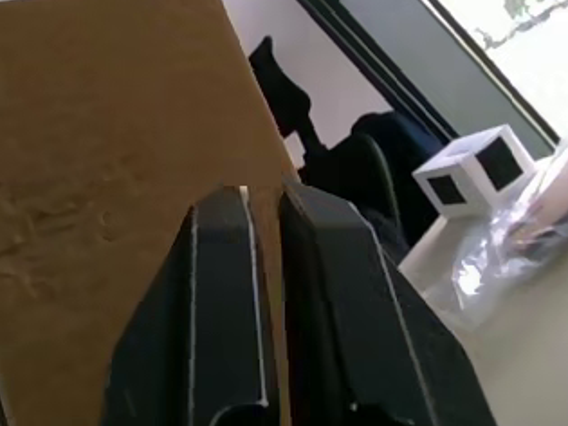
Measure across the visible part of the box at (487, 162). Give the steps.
Actual size ≈ 11.6 cm
Endpoints: (434, 205), (517, 139)
Size in the image = √((517 − 434)² + (205 − 139)²) = 106 px
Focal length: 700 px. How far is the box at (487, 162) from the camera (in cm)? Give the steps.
Depth = focal length × actual size ÷ size in the image = 700 × 11.6 ÷ 106 = 76.6 cm
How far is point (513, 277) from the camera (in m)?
0.542
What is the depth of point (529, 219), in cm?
57.1
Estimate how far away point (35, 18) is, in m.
0.132
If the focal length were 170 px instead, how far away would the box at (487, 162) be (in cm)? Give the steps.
Depth = focal length × actual size ÷ size in the image = 170 × 11.6 ÷ 106 = 18.6 cm
